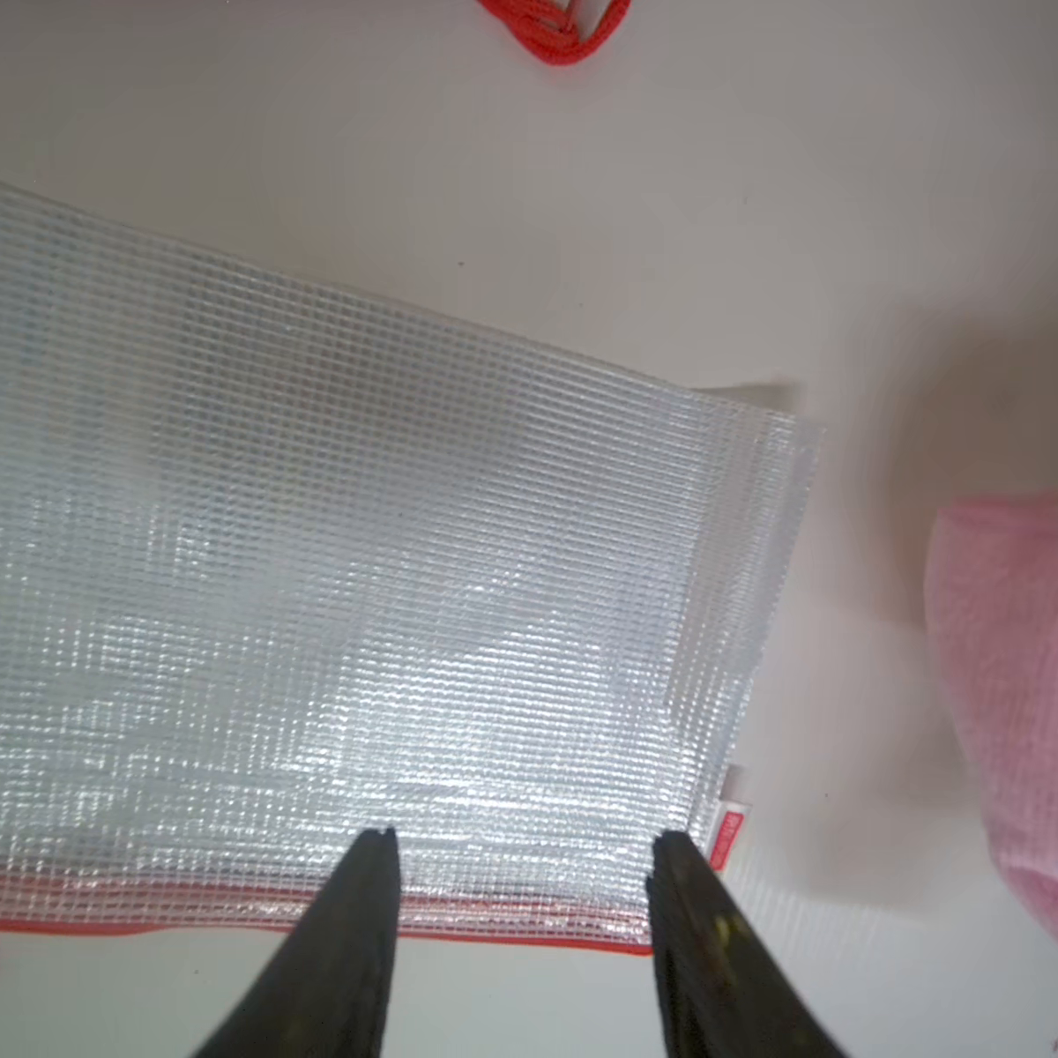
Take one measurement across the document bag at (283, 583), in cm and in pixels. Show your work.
Actual span: about 17.9 cm
Opposite edges: (194, 927), (359, 296)
Span in pixels = sqrt((359 - 194)^2 + (927 - 296)^2) = 652 px
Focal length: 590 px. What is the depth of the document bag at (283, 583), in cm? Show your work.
Depth = focal length * actual span / span in pixels = 590 * 17.9 / 652 = 16.2 cm
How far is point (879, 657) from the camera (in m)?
0.206
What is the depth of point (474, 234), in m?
0.158
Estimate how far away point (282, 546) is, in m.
0.163
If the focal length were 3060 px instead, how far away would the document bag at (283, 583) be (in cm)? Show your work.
Depth = focal length * actual span / span in pixels = 3060 * 17.9 / 652 = 84.0 cm
